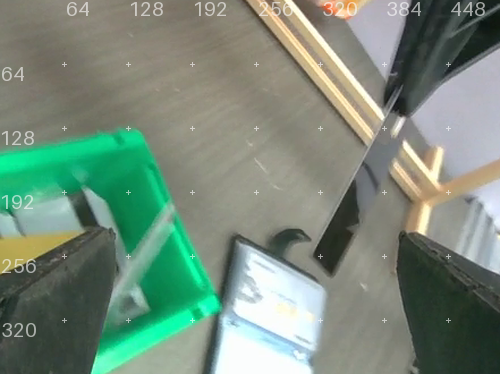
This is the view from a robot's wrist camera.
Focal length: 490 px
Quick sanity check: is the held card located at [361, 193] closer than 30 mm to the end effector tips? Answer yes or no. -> No
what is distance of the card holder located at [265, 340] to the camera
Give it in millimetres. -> About 391 mm
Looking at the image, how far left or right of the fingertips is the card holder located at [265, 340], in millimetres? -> Right: 5 mm
